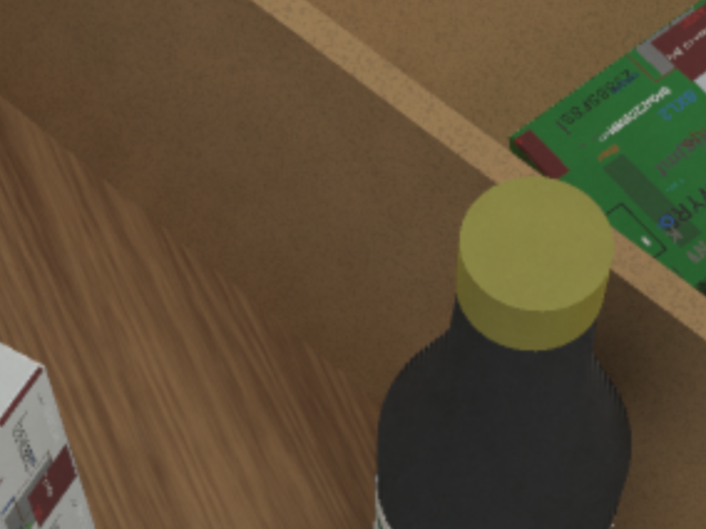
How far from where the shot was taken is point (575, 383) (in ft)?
1.357

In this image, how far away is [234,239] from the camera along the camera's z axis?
0.611 metres

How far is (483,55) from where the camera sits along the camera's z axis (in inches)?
26.78

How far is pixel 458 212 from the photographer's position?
0.485 meters

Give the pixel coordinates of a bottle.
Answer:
(500,465)
